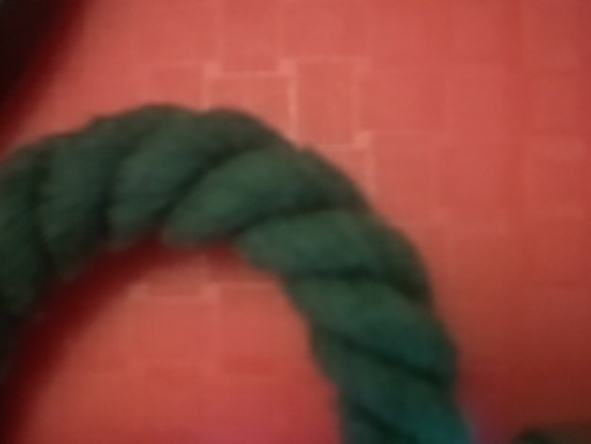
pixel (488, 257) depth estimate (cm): 6.5
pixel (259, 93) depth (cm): 7.0
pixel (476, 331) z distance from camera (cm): 6.4
